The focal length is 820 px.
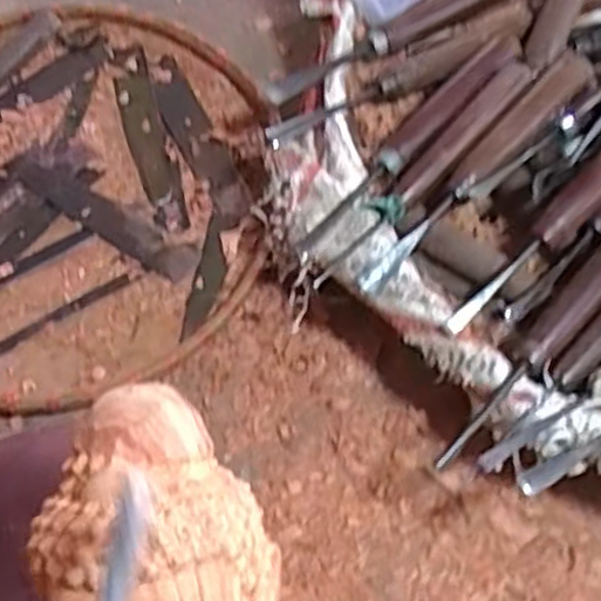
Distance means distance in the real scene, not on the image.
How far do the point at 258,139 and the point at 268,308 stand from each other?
0.398 ft

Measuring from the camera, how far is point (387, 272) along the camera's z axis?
1.405ft

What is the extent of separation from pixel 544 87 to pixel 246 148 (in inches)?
7.51

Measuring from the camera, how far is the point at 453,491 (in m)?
0.454

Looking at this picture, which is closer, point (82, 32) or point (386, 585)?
point (386, 585)

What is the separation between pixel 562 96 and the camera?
46.7 centimetres

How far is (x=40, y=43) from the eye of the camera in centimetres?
58.2

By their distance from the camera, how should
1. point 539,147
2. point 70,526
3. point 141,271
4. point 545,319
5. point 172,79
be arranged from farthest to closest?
point 172,79 > point 141,271 > point 539,147 > point 545,319 > point 70,526

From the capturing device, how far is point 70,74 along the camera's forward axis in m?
0.582

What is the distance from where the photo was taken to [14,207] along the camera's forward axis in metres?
0.529

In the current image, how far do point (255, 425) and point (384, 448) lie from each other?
0.234 feet

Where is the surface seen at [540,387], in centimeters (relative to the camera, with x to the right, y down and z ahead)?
(11.2, 4.0, 40.5)

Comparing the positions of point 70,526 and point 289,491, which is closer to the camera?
point 70,526

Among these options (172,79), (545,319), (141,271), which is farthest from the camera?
(172,79)

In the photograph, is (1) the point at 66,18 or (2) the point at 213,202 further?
(1) the point at 66,18

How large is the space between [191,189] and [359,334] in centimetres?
14.7

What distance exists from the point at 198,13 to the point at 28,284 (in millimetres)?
258

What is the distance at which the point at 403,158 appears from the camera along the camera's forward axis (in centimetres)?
45.7

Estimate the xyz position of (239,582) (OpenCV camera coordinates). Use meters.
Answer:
(-0.017, 0.076, 0.232)

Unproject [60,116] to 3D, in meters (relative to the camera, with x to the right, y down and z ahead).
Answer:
(-0.172, -0.131, 0.567)

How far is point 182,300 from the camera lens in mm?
500

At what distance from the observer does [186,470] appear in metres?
0.229

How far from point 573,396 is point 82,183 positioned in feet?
1.077
